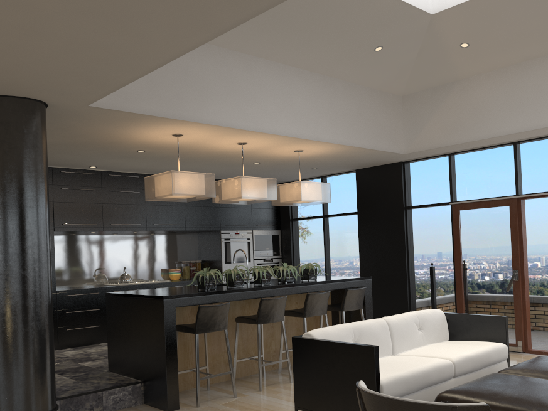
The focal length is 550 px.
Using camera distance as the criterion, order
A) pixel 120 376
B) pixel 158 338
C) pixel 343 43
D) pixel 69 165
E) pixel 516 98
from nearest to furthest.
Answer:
pixel 158 338 < pixel 120 376 < pixel 343 43 < pixel 516 98 < pixel 69 165

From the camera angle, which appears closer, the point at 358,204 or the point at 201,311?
the point at 201,311

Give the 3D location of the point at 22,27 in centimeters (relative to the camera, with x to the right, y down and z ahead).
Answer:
(-141, -99, 314)

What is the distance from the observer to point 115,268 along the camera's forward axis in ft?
28.8

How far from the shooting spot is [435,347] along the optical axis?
499cm

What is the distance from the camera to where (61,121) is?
17.1 feet

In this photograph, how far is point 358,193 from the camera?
9.13 metres

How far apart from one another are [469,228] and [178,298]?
14.6 ft

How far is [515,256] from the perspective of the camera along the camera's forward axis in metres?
7.23

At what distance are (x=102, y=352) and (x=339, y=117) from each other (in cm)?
428

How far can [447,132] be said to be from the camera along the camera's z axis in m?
7.44

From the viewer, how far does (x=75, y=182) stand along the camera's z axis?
7.78 m

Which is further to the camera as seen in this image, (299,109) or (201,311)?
(299,109)

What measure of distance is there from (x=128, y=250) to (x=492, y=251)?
5.51m

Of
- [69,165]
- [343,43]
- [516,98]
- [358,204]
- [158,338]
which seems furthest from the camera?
[358,204]

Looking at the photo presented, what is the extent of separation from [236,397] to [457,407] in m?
3.21

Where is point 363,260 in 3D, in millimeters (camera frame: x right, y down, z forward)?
(1447, 891, 9005)

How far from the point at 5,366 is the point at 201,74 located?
3.22 meters

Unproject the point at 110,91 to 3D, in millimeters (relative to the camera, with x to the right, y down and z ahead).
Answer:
(-1274, -888, 4365)

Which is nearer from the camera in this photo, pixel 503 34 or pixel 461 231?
pixel 503 34

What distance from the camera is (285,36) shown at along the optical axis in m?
5.91

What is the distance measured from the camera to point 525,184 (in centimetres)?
728

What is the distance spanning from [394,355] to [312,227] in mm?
5211
